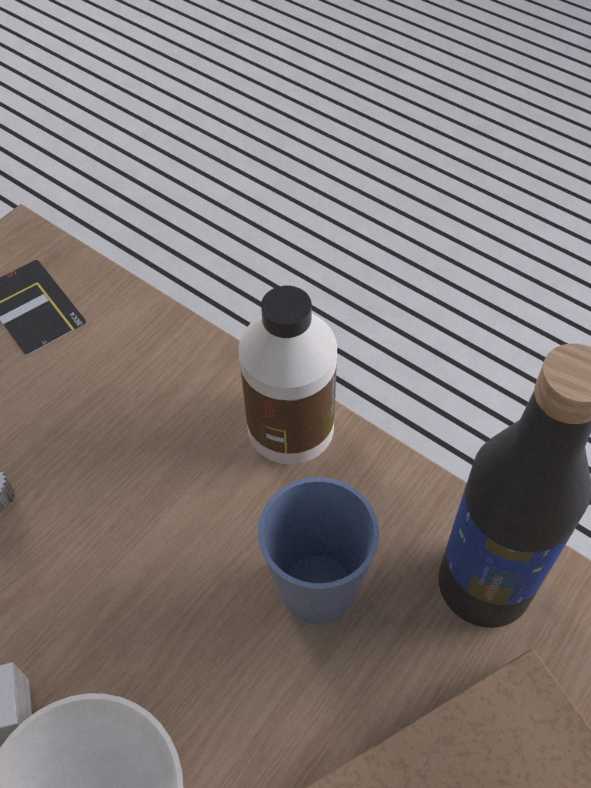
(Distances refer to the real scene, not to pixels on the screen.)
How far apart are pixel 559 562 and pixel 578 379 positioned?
23.7 cm

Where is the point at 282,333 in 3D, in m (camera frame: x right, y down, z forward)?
(-0.007, -0.036, 0.498)

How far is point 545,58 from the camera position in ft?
6.760

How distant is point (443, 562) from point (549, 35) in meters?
1.956

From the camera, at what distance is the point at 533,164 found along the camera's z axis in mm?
1846

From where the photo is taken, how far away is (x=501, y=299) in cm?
163.1

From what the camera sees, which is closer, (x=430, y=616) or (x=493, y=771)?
(x=493, y=771)

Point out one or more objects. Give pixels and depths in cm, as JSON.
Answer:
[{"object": "bottle", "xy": [522, 498], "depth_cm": 40.3}]

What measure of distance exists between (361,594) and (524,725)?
0.124 metres

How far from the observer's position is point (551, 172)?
6.005 feet

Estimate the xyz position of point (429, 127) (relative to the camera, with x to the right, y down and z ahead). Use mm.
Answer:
(303, -606, 1921)

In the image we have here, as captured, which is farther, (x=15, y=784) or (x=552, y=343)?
(x=552, y=343)

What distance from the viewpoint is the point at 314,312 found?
1.621m

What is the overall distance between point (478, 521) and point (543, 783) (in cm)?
14.8

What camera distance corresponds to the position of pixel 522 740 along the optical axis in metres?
0.463

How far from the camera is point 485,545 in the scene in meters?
0.445

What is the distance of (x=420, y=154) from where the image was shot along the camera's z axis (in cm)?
187.0

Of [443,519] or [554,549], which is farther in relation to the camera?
[443,519]
